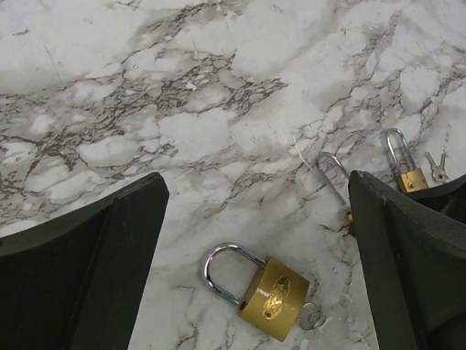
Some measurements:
Tell me if the padlock @ (274, 299) is wider than 100 mm. Answer yes or no.

no

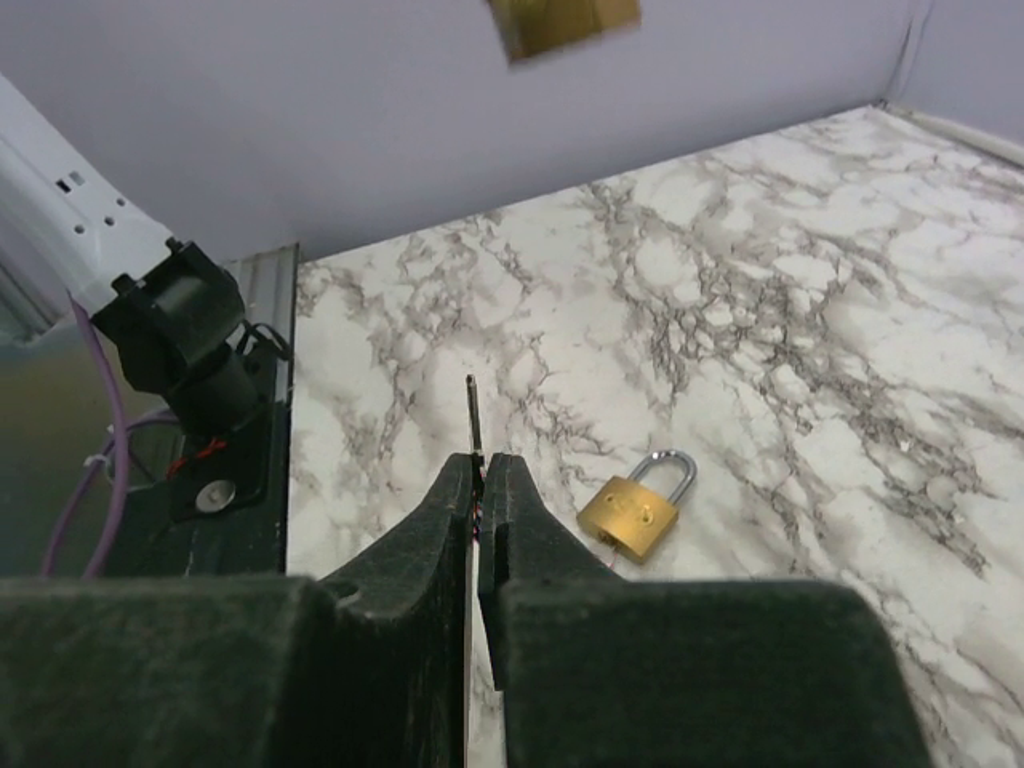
Tell me if the brass padlock @ (628, 516) is wider than 20 mm. Answer yes or no.

yes

